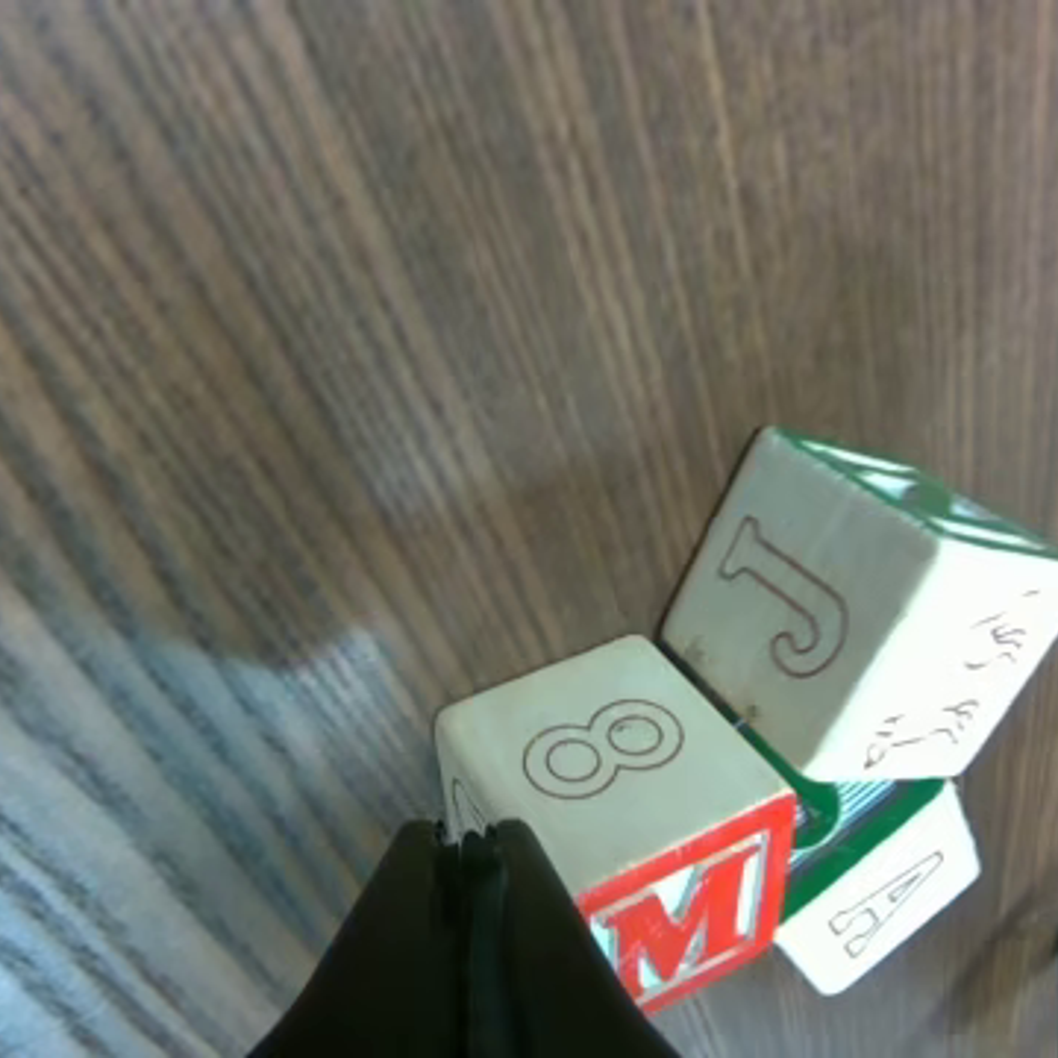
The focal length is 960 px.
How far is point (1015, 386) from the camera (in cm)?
13.2
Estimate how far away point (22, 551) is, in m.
0.083
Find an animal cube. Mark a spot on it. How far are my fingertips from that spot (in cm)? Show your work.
Where the fingertips would meet: pixel (464, 869), depth ~ 9.5 cm
Animal cube: pixel (874, 603), depth ~ 9.7 cm
Ahead = object depth - fingertip depth = 9.7 - 9.5 = 0.2 cm
Right of the fingertips ~ 4.2 cm
Down from the fingertips ~ -2.6 cm
Straight-line distance = sqrt(ahead**2 + right**2 + down**2) = sqrt(0.2**2 + 4.2**2 + (-2.6)**2) = 4.9 cm
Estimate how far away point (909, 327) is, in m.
0.117
